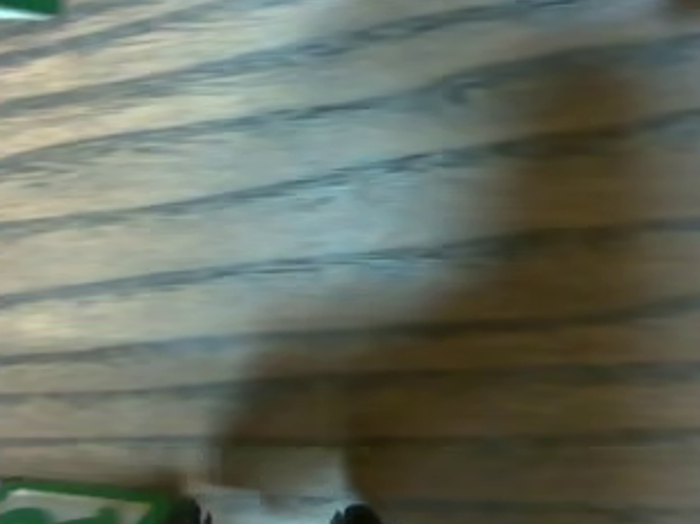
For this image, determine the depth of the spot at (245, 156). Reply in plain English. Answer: From where the picture was taken, the spot at (245, 156) is about 3.7 inches away.
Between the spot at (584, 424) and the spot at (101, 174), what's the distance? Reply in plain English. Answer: Between the spot at (584, 424) and the spot at (101, 174), the distance is 2.8 inches.
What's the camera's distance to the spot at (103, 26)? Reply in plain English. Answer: The z-distance from the camera to the spot at (103, 26) is 3.7 inches.
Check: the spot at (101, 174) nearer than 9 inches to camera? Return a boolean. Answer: True
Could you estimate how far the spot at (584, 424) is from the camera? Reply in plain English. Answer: In this image, the depth of the spot at (584, 424) is roughly 3.7 inches.
